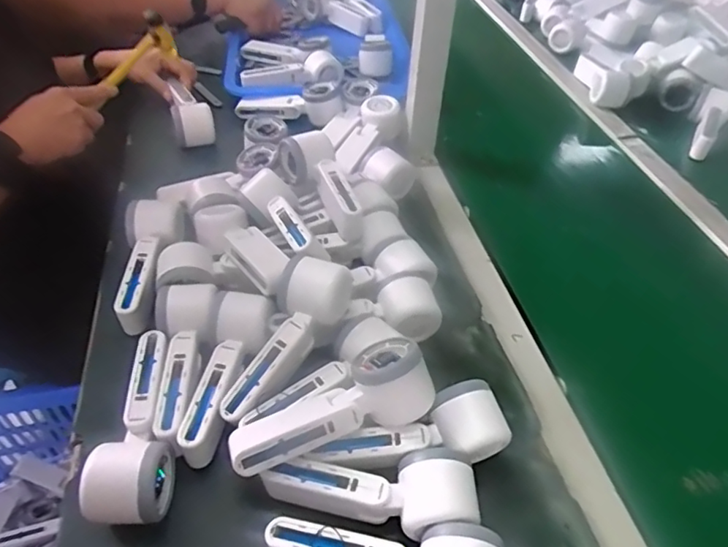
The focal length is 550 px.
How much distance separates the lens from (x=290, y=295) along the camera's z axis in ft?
1.641

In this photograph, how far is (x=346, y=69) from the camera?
3.051 ft

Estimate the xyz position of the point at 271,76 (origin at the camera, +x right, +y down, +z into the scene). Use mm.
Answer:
(-146, -311, 869)

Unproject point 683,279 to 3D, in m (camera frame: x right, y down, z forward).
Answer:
(0.470, 0.009, 0.810)

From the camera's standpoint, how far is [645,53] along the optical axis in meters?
0.980

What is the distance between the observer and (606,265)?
0.851m

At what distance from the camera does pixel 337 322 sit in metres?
0.519

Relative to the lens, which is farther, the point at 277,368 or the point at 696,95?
the point at 696,95

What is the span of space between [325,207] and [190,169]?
0.828 feet

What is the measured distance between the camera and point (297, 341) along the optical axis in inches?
18.82

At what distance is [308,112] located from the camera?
0.837 metres

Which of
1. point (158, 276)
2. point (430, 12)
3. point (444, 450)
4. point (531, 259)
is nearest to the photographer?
point (444, 450)

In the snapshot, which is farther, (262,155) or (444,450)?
(262,155)

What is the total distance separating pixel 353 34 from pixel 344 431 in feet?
2.959

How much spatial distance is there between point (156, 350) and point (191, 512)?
0.465ft

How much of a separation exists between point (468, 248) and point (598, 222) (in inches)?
12.20

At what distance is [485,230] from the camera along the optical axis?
2.829 feet

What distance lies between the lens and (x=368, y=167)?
70.6cm

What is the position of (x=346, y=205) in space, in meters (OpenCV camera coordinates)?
(-0.018, -0.073, 0.587)

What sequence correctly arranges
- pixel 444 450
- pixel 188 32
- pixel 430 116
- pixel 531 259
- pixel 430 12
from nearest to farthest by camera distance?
pixel 444 450
pixel 430 12
pixel 430 116
pixel 531 259
pixel 188 32

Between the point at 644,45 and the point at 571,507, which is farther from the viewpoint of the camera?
the point at 644,45

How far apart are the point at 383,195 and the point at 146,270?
27.7 centimetres

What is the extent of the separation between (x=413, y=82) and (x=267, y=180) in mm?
267
